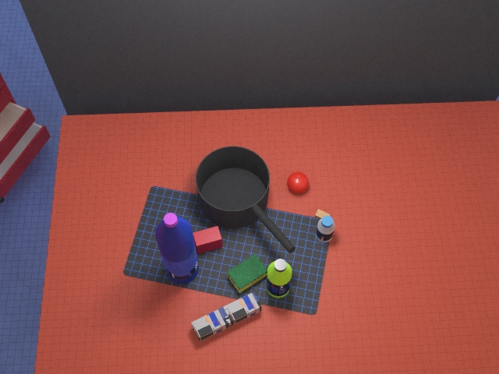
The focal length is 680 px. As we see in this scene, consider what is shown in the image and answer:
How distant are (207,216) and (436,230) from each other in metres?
0.633

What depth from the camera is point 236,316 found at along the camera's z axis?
1.730 m

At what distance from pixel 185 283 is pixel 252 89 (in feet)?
2.128

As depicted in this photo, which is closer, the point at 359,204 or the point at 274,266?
the point at 274,266

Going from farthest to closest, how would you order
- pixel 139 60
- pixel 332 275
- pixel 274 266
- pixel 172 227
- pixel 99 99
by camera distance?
pixel 99 99 → pixel 139 60 → pixel 332 275 → pixel 274 266 → pixel 172 227

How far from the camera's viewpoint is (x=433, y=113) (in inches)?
81.42

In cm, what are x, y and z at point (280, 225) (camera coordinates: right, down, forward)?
(8.5, 10.7, 189.1)

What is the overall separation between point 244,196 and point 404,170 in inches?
18.49

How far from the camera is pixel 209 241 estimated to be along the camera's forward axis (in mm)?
1810

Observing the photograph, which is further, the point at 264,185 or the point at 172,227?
the point at 264,185

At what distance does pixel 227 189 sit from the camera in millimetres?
1939

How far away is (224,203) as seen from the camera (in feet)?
6.294

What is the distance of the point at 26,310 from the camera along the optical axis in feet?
8.998

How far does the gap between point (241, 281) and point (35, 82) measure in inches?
76.80

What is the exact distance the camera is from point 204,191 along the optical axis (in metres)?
1.937

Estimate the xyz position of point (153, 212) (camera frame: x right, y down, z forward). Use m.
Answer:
(-0.267, 0.071, 1.911)

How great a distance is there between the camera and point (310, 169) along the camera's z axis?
77.83 inches

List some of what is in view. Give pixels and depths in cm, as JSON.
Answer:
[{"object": "sponge", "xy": [247, 273], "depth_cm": 179.2}, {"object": "bottle", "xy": [177, 248], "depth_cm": 160.5}]
